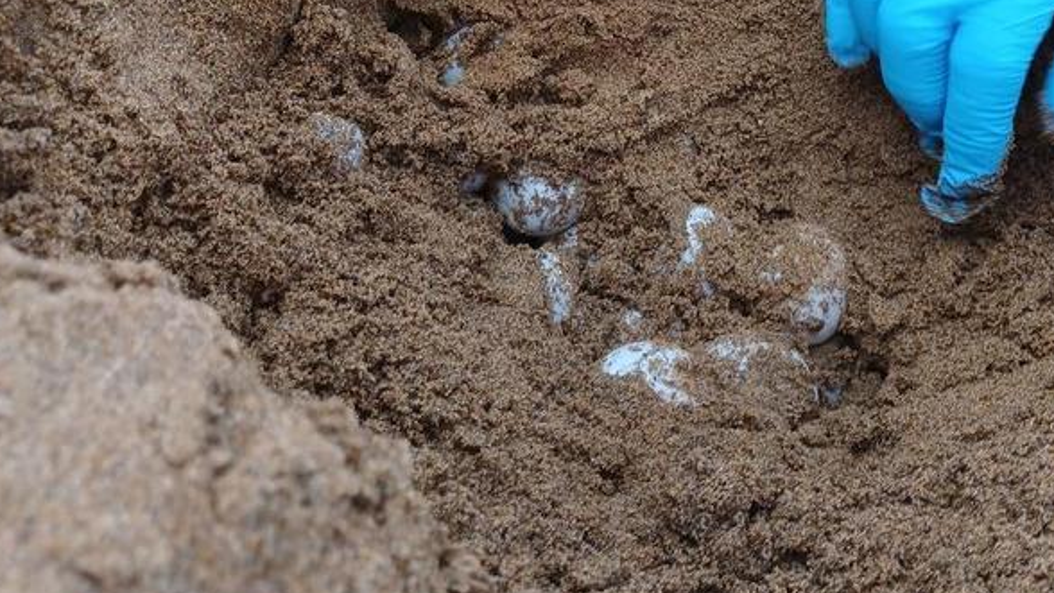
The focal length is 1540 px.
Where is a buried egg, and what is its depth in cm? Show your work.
Location: (809, 282)
Edges: (798, 224), (821, 343)
Apparent size = √((821 − 798)² + (343 − 224)²) = 121 px
Actual size ≈ 3.9 cm
Depth = focal length × actual size ÷ apparent size = 1540 × 3.9 ÷ 121 = 49.6 cm
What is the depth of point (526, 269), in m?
0.481
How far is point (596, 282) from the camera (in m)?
0.495
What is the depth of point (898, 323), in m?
0.498
